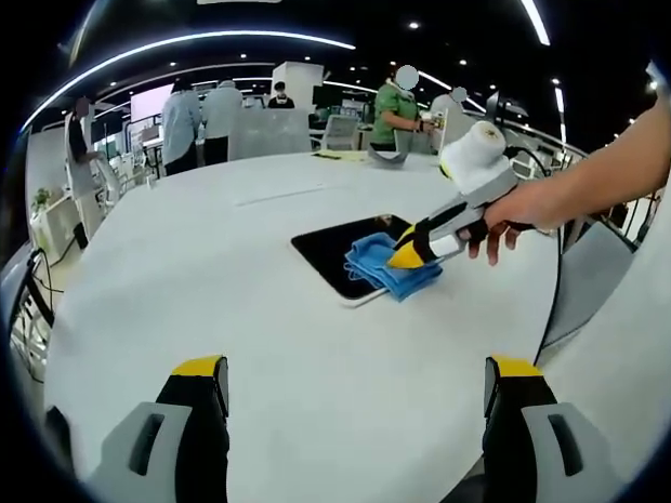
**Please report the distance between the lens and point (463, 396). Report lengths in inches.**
6.1 inches

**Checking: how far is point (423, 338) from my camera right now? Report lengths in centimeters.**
21.6 centimeters

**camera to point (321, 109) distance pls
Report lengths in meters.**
3.691 meters

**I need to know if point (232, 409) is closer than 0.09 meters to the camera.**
No

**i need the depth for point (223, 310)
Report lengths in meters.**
0.232 meters

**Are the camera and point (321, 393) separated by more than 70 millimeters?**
Yes

